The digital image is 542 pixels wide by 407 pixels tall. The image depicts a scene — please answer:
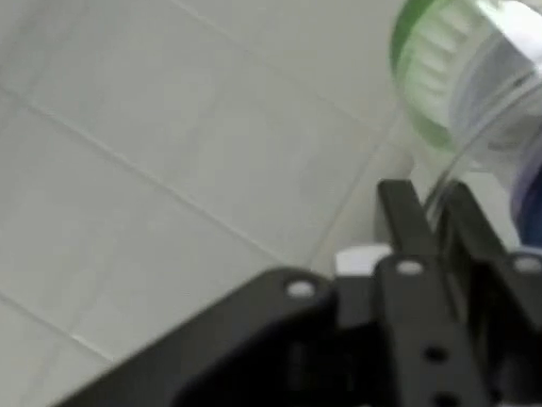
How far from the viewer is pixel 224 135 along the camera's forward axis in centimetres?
52.9

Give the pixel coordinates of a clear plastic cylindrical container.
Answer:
(518, 16)

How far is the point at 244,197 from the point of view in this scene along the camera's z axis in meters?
0.53

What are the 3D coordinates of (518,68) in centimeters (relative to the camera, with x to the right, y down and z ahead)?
(5.2, -2.9, 16.3)

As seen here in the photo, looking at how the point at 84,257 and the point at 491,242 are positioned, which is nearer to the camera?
the point at 491,242

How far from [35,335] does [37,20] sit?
20.6 centimetres

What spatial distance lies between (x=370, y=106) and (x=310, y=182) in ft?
0.23

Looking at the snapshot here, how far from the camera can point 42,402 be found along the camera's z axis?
0.50 m

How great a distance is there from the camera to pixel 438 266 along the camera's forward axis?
0.423 ft

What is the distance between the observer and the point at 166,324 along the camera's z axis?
0.51 metres

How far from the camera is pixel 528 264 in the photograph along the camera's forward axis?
5.05 inches

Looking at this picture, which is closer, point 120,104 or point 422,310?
point 422,310

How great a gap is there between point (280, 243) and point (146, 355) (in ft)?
1.39

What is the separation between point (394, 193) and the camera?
16.2 cm

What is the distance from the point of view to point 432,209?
158 mm

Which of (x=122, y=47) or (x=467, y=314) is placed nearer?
(x=467, y=314)

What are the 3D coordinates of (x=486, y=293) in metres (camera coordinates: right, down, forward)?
(0.036, 0.015, 0.131)

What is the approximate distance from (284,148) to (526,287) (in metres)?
0.42
